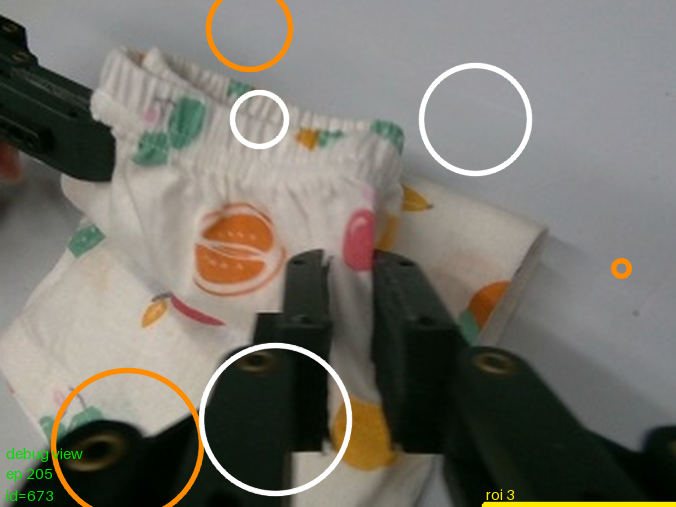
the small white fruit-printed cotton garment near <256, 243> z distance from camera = 12.9 centimeters
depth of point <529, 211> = 14.5 centimeters
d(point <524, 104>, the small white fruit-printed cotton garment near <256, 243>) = 10.9 centimeters
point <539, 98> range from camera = 16.6 centimeters
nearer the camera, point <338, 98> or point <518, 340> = Point <518, 340>
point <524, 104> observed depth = 16.7 centimeters
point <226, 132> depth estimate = 13.6 centimeters
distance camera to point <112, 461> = 5.1 centimeters
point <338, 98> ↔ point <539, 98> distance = 7.6 centimeters
